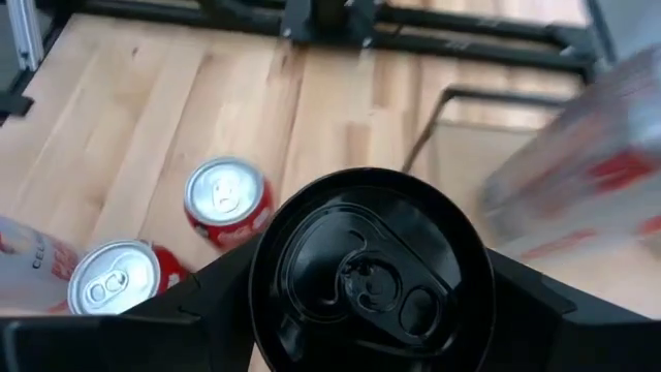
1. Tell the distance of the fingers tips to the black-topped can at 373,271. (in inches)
1.2
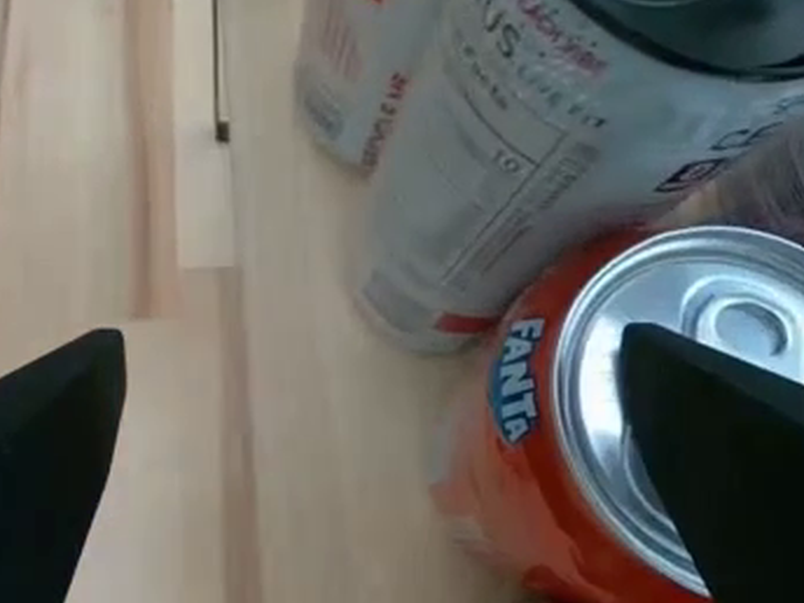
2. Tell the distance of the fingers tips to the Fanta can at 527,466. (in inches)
1.2
